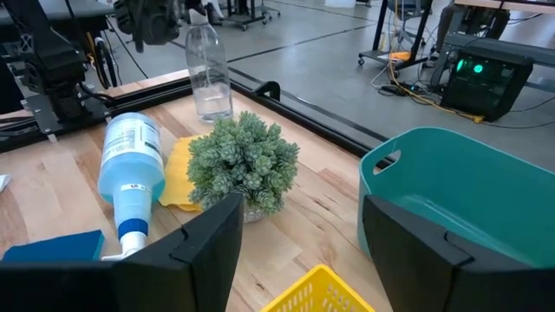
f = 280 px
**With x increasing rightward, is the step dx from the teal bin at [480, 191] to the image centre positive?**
No.

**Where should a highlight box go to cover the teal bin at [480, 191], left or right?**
Right.

